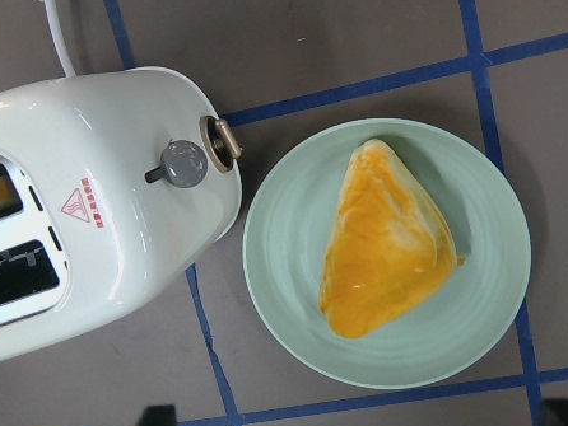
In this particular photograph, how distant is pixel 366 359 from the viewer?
0.445 metres

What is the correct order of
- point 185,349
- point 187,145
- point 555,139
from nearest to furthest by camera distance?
point 187,145, point 555,139, point 185,349

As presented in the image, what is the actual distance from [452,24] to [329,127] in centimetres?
10.6

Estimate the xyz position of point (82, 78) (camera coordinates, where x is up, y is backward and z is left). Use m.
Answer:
(0.070, -0.310, 0.104)

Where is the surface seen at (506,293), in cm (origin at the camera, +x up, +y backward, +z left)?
(-5.6, -40.5, -15.4)

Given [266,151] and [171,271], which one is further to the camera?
[266,151]

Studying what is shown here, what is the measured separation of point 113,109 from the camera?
29.9 cm

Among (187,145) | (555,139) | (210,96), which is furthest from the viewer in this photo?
(210,96)

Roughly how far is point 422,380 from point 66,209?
27.7cm

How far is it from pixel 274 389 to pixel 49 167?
0.274 m

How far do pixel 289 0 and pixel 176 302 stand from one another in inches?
9.61

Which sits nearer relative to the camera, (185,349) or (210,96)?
(210,96)

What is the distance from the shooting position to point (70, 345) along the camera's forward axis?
50.3 cm

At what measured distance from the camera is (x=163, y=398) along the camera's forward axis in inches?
19.68

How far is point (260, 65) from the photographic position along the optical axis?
1.359 ft

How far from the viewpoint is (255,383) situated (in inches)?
18.93

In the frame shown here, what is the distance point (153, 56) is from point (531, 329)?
338 millimetres

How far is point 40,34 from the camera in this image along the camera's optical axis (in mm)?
438

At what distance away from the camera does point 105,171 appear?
0.281m

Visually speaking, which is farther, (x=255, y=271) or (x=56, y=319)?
(x=255, y=271)

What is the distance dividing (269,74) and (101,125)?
0.522 ft

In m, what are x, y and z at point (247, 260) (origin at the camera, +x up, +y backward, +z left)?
(-0.034, -0.427, 0.026)

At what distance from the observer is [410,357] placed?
437 millimetres
